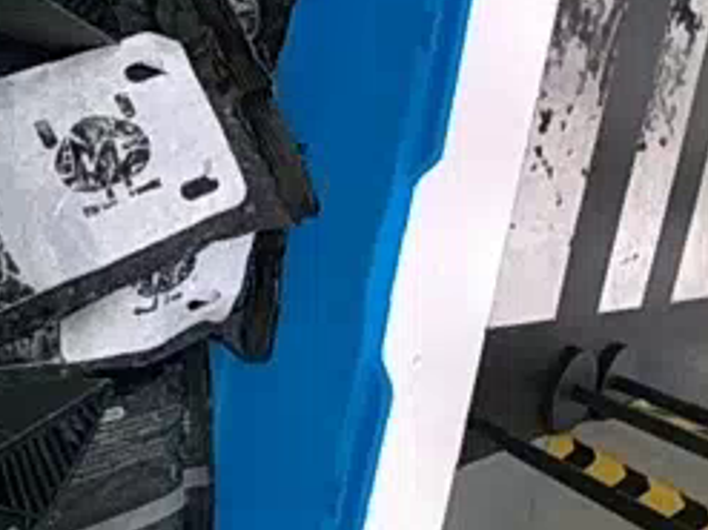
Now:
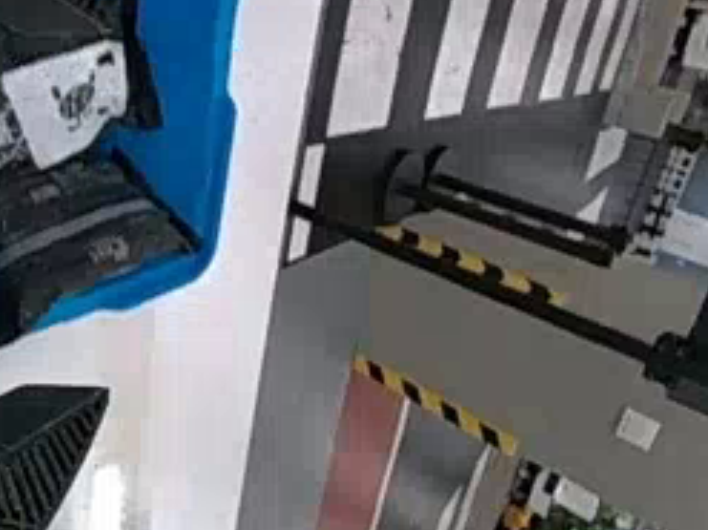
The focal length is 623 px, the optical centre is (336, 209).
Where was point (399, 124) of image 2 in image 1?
[569, 317]
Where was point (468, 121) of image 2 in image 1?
[650, 316]
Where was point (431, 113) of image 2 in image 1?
[606, 305]
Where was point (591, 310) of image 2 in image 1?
out of view
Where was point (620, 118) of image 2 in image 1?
out of view
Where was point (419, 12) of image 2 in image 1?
[593, 198]
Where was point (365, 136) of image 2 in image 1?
[530, 329]
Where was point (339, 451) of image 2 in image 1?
out of view
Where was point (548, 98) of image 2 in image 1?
out of view
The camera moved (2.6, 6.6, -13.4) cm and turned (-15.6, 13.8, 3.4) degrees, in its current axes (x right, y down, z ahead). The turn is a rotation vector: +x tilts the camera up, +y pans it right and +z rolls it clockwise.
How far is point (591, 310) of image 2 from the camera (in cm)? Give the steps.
In image 1: out of view, so can't triangulate
Depth by eye ≈ 228.5 cm
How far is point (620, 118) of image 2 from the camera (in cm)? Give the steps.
In image 1: out of view, so can't triangulate
Depth by eye ≈ 655.9 cm
